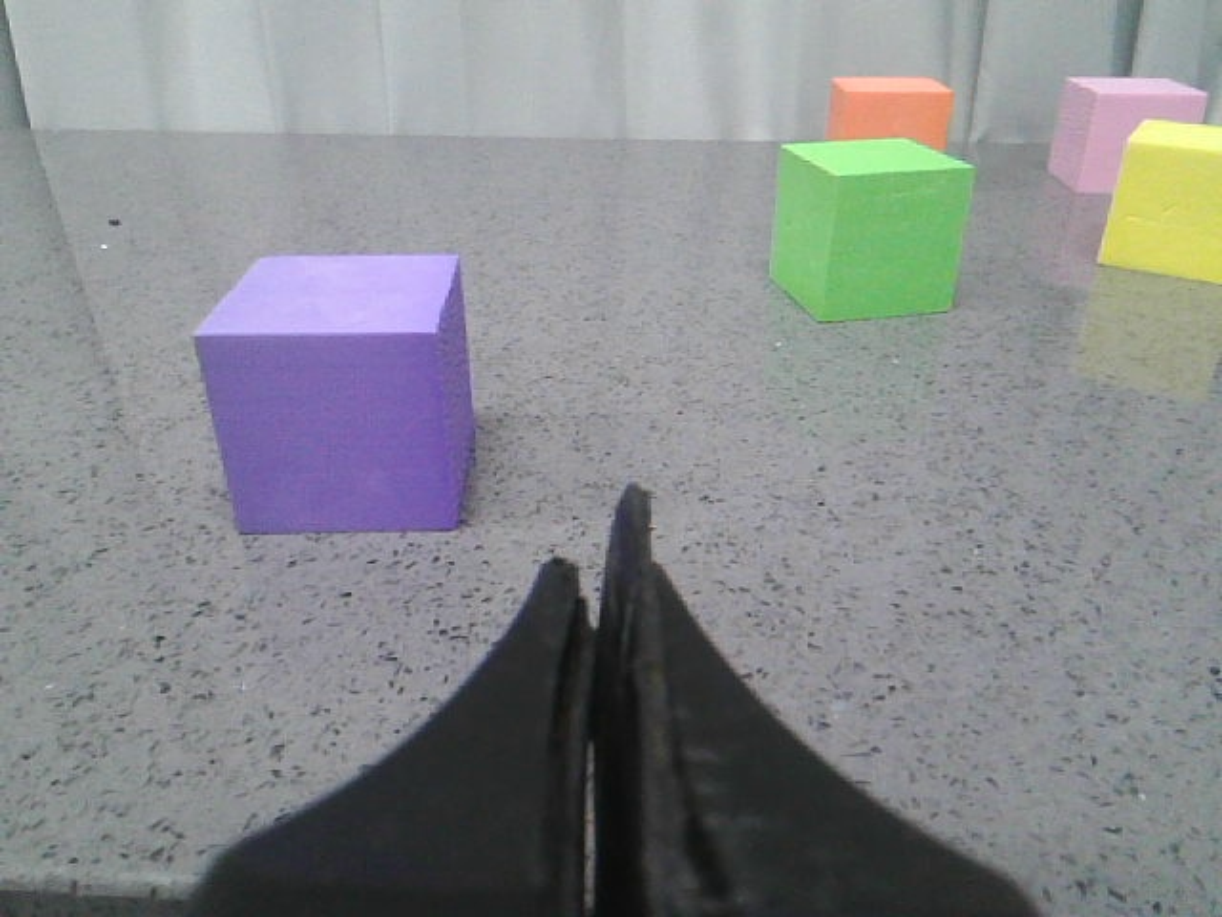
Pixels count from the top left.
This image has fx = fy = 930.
Measured across, the green cube located at (867, 226) comes to 8cm.
Of the green cube located at (867, 226) and the purple cube located at (346, 392), the one with the larger depth is the green cube.
Straight-line distance, the green cube located at (867, 226) to the grey table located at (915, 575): 18cm.
